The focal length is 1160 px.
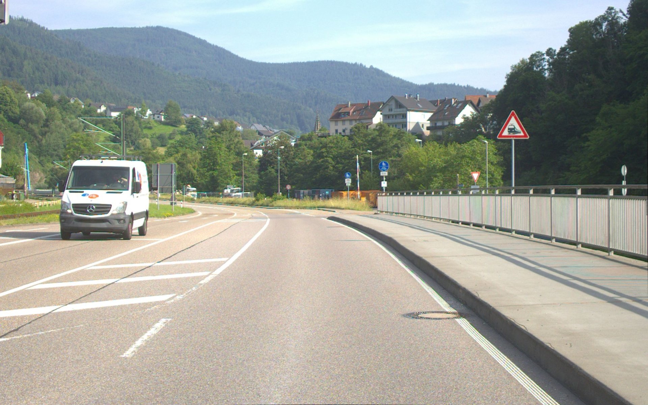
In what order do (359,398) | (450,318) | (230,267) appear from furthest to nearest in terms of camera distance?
(230,267)
(450,318)
(359,398)

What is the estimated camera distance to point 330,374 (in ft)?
30.8

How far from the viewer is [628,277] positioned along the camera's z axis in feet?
51.8

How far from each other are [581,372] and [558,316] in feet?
10.1

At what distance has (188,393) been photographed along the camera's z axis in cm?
851

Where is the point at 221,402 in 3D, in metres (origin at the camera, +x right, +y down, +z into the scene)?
(-0.71, 1.43, 8.15)

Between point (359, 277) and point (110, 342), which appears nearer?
point (110, 342)

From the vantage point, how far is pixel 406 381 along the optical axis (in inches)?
354

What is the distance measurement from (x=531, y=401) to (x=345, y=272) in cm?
1168

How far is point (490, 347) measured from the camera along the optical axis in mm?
10955

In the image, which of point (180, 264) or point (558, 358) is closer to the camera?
point (558, 358)

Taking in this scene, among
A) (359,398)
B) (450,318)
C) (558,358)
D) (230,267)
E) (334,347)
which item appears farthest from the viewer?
(230,267)

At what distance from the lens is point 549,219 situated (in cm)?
2568

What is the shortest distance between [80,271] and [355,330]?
345 inches

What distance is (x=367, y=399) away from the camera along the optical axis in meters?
8.29

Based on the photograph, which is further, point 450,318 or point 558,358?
point 450,318

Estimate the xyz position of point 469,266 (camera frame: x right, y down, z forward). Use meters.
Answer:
(2.38, 1.09, 18.65)

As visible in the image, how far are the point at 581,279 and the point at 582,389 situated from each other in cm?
741

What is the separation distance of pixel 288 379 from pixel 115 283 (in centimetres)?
886

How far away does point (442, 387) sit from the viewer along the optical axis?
346 inches

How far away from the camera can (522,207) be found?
1138 inches

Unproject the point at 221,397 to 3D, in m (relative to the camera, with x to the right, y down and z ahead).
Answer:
(-0.72, 1.41, 8.25)

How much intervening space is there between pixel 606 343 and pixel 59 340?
514cm
